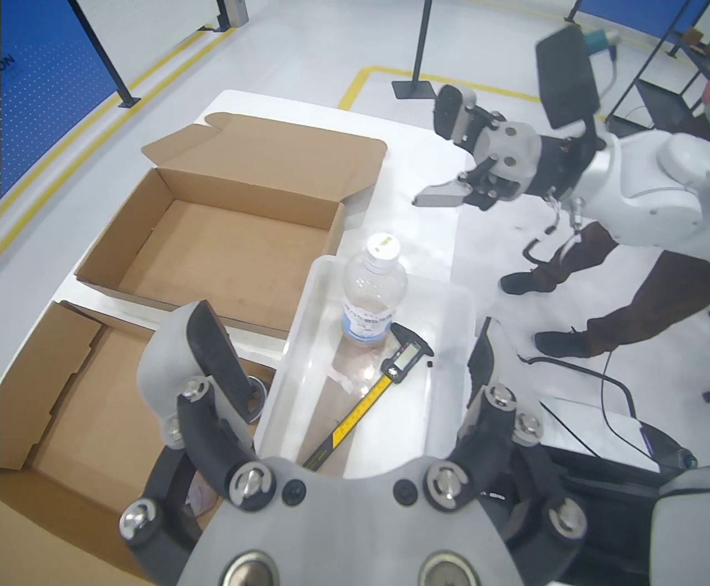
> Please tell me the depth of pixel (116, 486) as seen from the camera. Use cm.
29.1 cm or so.
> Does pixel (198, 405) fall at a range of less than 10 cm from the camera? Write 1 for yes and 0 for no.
1
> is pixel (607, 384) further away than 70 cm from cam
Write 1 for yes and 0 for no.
1
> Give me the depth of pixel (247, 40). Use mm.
I'd estimate 2305 mm.
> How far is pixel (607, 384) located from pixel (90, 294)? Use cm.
It's about 165.0 cm.
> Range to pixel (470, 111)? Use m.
I'd say 0.263 m.
